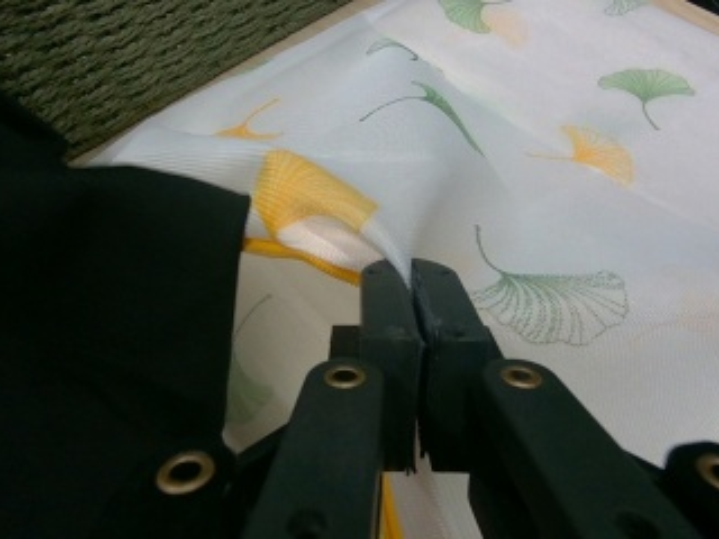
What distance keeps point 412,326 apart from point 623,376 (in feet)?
0.50

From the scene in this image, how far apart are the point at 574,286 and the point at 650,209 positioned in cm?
7.0

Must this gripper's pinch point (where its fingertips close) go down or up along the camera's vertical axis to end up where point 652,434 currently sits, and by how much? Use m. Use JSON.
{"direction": "down", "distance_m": 0.055}

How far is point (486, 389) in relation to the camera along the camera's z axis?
0.232 ft

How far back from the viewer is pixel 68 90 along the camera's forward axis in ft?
0.82

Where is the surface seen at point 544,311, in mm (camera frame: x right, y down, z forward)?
(80, 18, 210)

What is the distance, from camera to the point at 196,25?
27.8 centimetres

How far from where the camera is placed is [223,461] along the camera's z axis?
6.1 cm

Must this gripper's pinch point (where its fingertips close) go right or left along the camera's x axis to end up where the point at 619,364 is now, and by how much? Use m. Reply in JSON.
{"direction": "right", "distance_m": 0.098}

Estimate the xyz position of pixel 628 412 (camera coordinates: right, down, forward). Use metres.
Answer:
(0.106, 0.056, 0.190)

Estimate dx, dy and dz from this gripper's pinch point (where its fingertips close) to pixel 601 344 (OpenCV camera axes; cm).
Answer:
(9.2, 2.3, 9.1)

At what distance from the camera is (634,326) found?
20.7 cm

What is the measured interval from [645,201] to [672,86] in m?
0.09

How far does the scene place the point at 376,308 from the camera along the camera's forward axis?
0.09m

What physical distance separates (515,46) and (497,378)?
29.5 centimetres

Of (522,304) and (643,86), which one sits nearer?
(522,304)

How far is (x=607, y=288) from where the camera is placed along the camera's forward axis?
0.709 feet

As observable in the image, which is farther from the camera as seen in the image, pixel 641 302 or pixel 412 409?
pixel 641 302

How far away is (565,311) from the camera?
0.21 m

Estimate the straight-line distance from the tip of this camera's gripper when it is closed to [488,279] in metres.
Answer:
0.12

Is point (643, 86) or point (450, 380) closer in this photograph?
point (450, 380)

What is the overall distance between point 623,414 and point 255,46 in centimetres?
29.5

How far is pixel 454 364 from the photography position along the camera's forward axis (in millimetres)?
79

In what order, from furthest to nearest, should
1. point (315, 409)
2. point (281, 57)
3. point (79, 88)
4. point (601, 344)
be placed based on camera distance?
point (281, 57) → point (79, 88) → point (601, 344) → point (315, 409)

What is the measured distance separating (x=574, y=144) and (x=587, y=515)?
260 millimetres

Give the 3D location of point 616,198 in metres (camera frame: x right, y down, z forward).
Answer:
(0.133, -0.036, 0.250)

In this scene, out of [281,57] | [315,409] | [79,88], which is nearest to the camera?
[315,409]
